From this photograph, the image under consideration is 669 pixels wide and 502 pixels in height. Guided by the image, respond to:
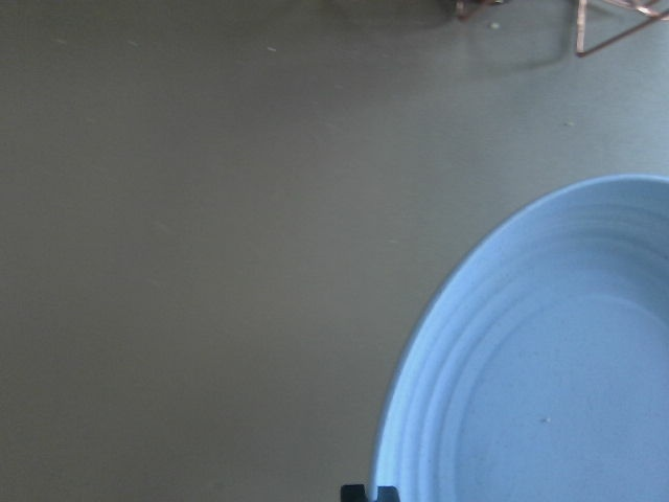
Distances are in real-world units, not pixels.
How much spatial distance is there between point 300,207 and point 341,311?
0.06 metres

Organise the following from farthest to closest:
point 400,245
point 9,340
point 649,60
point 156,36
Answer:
point 649,60, point 400,245, point 156,36, point 9,340

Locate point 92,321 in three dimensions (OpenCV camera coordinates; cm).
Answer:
(-11.3, 3.2, 22.7)

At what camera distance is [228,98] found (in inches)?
9.89

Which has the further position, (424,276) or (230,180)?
(424,276)

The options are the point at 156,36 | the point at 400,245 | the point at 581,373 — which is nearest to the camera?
the point at 581,373

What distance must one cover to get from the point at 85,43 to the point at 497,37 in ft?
0.77

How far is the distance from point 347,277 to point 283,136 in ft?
0.28

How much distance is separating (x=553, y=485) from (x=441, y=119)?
19.8 centimetres

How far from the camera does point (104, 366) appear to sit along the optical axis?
229 millimetres

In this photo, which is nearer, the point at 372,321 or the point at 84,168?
the point at 84,168

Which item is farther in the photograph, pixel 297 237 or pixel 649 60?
pixel 649 60

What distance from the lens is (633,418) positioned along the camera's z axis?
0.20 metres

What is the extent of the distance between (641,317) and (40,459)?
268 mm

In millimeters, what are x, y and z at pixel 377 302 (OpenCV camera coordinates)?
(24, 28, 274)

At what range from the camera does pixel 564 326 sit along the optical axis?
189 mm

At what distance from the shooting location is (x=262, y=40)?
25.7 cm

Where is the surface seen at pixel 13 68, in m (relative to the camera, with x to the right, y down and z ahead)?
(-0.148, -0.085, 0.222)

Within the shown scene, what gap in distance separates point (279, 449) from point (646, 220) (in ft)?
0.65

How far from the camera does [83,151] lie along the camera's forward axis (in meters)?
0.23

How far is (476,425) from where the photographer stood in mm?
180

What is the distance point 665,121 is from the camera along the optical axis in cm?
34.3

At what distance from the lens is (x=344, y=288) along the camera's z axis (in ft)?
0.88
